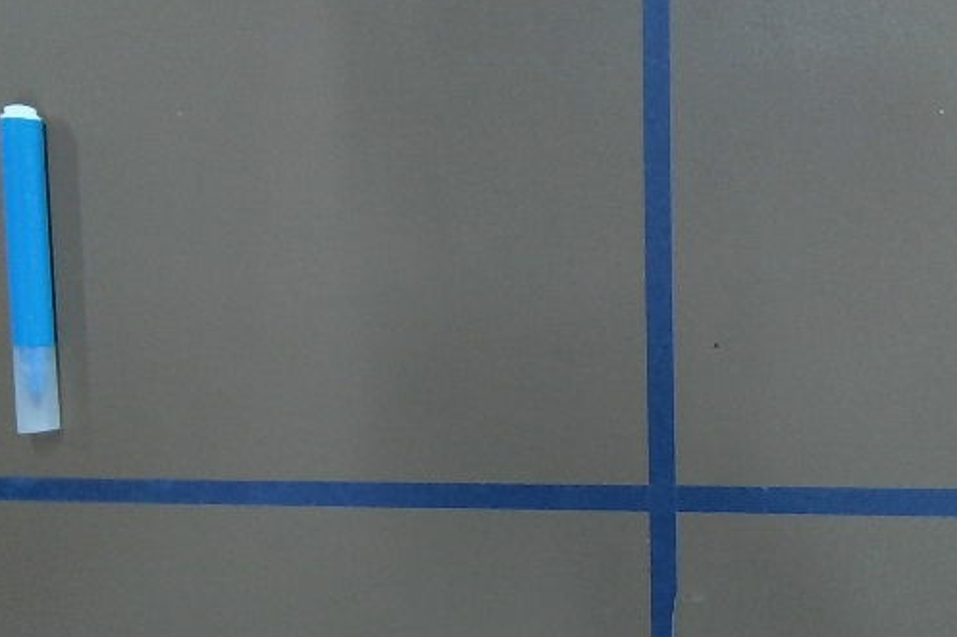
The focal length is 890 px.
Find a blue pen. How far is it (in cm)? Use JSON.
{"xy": [25, 193], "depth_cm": 36.1}
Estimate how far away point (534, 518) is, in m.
0.344
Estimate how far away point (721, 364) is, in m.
0.332
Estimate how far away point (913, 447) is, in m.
0.323
